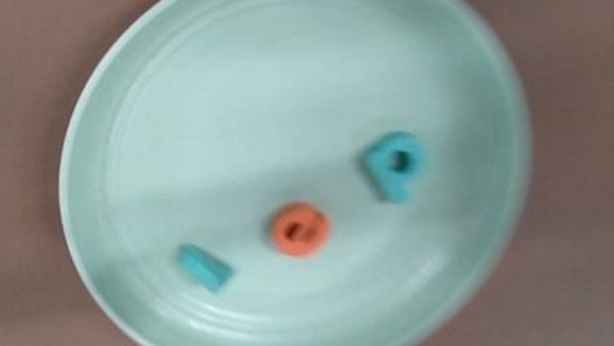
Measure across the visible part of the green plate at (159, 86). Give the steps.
Real size: about 19.7 cm
Edge pixels: (61, 168), (527, 168)
Size in the image = 527 - 61 = 466 px
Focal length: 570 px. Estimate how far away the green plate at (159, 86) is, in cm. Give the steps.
Depth = focal length * real size / size in the image = 570 * 19.7 / 466 = 24.1 cm
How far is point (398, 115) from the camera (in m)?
0.26
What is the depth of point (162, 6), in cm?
20.2
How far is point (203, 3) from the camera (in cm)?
21.5
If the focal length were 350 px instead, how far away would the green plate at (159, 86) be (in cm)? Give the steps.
Depth = focal length * real size / size in the image = 350 * 19.7 / 466 = 14.8 cm
